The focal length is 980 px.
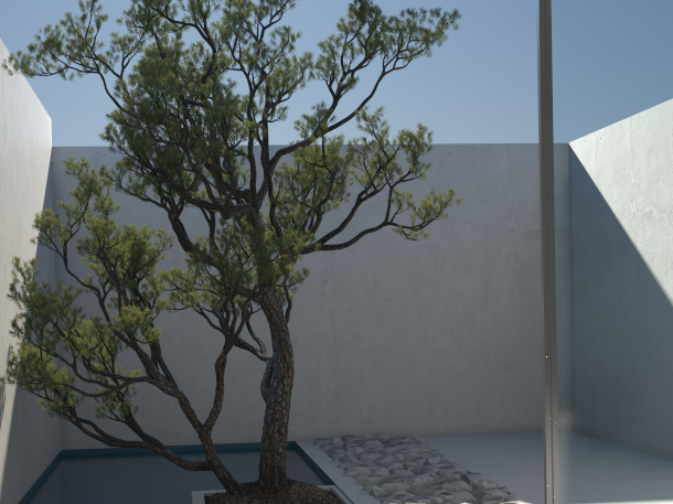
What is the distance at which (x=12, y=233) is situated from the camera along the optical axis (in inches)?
252

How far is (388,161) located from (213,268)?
12.7 feet

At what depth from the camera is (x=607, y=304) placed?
3354 millimetres

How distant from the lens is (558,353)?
130 inches

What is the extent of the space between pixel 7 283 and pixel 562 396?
400cm

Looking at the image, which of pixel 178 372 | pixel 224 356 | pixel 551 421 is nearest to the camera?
pixel 551 421

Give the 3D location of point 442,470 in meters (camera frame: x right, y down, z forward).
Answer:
(0.77, 1.58, 7.02)

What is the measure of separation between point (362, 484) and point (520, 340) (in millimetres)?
3255

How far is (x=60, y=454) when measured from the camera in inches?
335

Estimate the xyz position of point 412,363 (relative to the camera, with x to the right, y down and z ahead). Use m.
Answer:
(0.71, 1.05, 9.22)

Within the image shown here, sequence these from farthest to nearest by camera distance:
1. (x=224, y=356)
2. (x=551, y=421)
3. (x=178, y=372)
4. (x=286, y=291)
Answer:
(x=178, y=372) → (x=286, y=291) → (x=224, y=356) → (x=551, y=421)

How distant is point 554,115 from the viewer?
3.36m

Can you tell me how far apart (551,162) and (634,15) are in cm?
58

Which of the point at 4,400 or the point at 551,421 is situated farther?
the point at 4,400

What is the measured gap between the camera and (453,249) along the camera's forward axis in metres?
9.36

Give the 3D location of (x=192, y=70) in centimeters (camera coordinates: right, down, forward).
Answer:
(-84, -106, 577)

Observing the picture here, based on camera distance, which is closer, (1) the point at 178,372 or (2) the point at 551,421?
(2) the point at 551,421

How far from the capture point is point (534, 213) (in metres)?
9.51

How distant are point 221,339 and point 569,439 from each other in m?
5.93

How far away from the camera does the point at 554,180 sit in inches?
132

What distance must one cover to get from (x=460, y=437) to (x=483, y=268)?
63.6 inches

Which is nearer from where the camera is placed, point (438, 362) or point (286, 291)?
point (286, 291)

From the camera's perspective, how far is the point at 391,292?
9.23 metres
